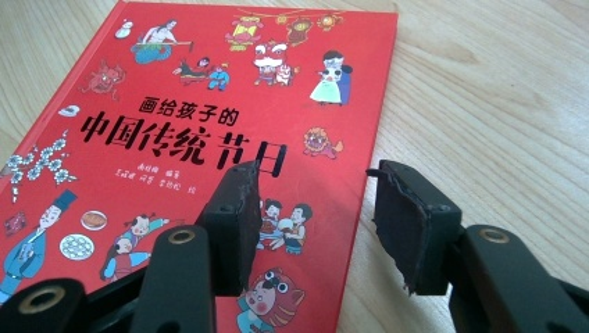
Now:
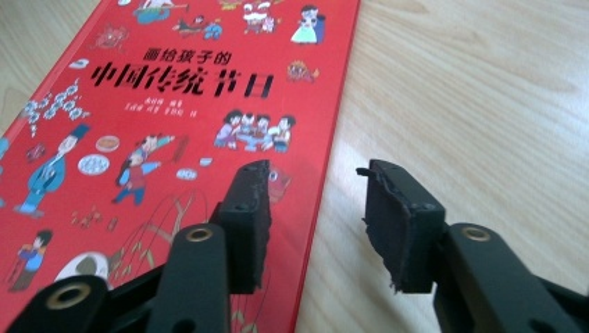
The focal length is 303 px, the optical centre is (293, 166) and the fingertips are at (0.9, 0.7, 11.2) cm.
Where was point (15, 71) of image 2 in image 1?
[5, 109]
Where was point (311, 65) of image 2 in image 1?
[334, 135]
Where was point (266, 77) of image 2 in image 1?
[278, 146]
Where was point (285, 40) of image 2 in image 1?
[303, 98]
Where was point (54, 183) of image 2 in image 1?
[32, 268]
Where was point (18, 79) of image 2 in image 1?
[8, 119]
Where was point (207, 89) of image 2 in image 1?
[209, 158]
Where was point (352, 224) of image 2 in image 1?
out of view
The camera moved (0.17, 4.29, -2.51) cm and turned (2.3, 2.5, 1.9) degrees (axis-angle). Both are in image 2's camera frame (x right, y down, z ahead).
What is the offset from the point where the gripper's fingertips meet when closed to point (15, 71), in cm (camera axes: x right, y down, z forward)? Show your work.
In image 1: (5, 109)
Lens distortion: small
Without the rotation = (5, 109) rotated by (-2.3, -2.5, -1.9) degrees = (-21, 129)
Shift in y = 129 - 71 = 58 px
Pixels from centre = 129 - 166 = -37 px
Depth = (focal length * move down - pixels from centre * move ahead) / shift = (303 * 4.29 - (-37) * (-2.51)) / 58 = (1299.87 - 92.87) / 58 = 1207 / 58 = 20.8 cm
Right of the camera = (x - centre x) * depth / focal length = (15 - 293) * 20.8 / 303 = -19.1 cm
Down from the camera = (y - centre y) * depth / focal length = (71 - 166) * 20.8 / 303 = -6.5 cm
Offset = (right, down, depth) - fingertips = (-19.1, -6.5, 20.8) - (0.9, 0.7, 11.2) = (-20.0, -7.2, 9.6) cm
Between the fingers? no
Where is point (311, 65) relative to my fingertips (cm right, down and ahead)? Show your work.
In image 1: (334, 135)
Lens distortion: small
Without the rotation = (334, 135) rotated by (-2.3, -2.5, -1.9) degrees = (320, 146)
Shift in y = 146 - 65 = 81 px
Pixels from centre = 146 - 166 = -20 px
Depth = (focal length * move down - pixels from centre * move ahead) / shift = (303 * 4.29 - (-20) * (-2.51)) / 81 = (1299.87 - 50.2) / 81 = 1249.67 / 81 = 15.4 cm
Right of the camera = (x - centre x) * depth / focal length = (311 - 293) * 15.4 / 303 = 0.9 cm
Down from the camera = (y - centre y) * depth / focal length = (65 - 166) * 15.4 / 303 = -5.1 cm
Offset = (right, down, depth) - fingertips = (0.9, -5.1, 15.4) - (0.9, 0.7, 11.2) = (0.0, -5.8, 4.2) cm
Between the fingers? no
